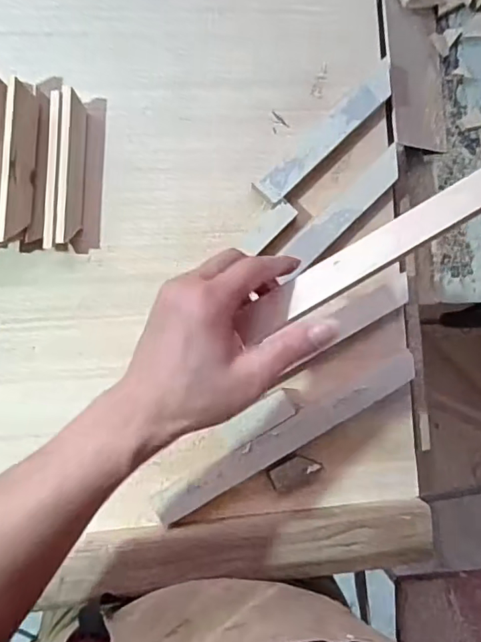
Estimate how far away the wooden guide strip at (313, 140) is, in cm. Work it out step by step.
Edge pixels: (263, 197), (389, 74)
Physical span: about 18.3 cm
Span in pixels = sqrt((389 - 263)^2 + (197 - 74)^2) = 176 px
Focal length: about 510 px
Distance = focal length * physical span / span in pixels = 510 * 18.3 / 176 = 53.0 cm
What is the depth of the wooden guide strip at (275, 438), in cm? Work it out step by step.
Edge pixels: (154, 506), (410, 353)
Physical span: about 29.5 cm
Span in pixels = sqrt((410 - 154)^2 + (506 - 353)^2) = 298 px
Distance = focal length * physical span / span in pixels = 510 * 29.5 / 298 = 50.5 cm
